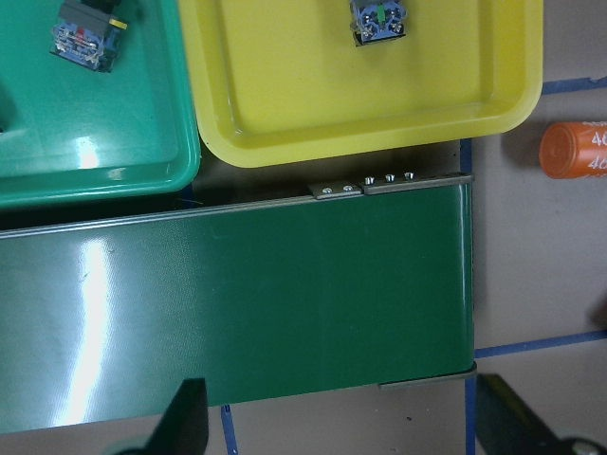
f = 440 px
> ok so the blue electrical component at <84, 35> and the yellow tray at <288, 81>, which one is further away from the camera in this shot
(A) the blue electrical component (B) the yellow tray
B
